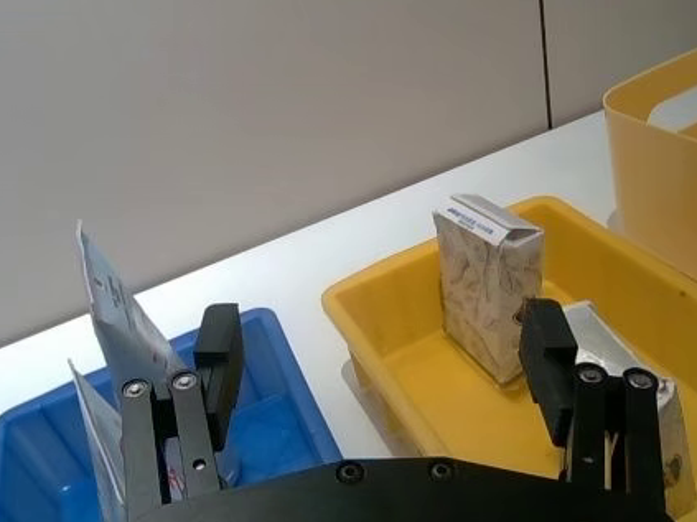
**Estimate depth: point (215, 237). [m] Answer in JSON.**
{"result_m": 0.593}

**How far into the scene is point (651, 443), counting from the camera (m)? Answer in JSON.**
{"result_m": 0.140}

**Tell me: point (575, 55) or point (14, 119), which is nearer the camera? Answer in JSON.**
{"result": "point (14, 119)"}

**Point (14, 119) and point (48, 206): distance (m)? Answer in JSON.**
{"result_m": 0.073}

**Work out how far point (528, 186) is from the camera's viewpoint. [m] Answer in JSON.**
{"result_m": 0.639}

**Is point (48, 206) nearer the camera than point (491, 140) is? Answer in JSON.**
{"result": true}

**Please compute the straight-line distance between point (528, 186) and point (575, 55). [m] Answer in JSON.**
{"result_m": 0.171}

